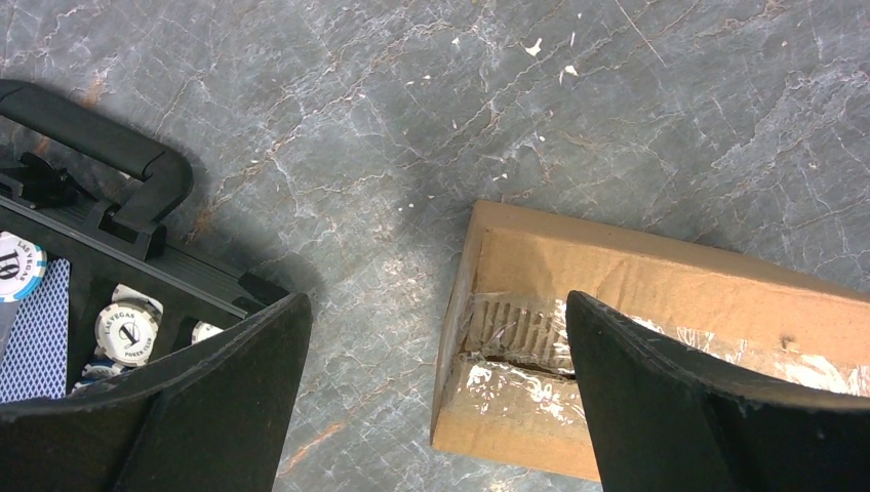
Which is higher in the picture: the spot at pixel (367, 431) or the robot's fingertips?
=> the robot's fingertips
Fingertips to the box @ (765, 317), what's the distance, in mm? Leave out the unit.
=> 123
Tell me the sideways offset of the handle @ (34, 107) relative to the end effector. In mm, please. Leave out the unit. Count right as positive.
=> -234
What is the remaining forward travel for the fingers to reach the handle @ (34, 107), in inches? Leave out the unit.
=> 5.8
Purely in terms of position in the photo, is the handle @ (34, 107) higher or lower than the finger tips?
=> higher
